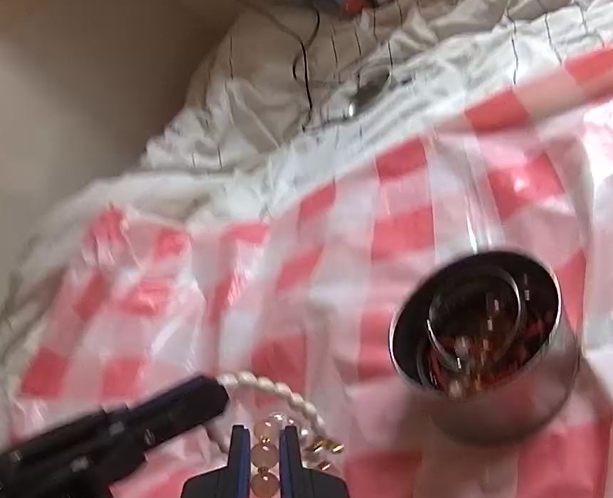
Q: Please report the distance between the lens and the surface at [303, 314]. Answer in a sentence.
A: I'd estimate 36.0 cm.
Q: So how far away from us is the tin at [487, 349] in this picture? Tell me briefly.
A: 21.0 cm or so.
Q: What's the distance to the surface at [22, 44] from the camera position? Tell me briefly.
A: About 79.6 cm from the camera.
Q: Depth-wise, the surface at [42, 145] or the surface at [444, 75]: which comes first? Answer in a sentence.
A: The closer one is the surface at [444, 75].
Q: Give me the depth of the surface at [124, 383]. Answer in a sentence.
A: I'd say 40.7 cm.
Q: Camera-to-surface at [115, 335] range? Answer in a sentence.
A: I'd estimate 45.1 cm.
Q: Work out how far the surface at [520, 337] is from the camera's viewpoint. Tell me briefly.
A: Somewhere near 19.6 cm.
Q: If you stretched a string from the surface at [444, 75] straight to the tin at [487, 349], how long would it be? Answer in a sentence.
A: They're about 42.2 cm apart.
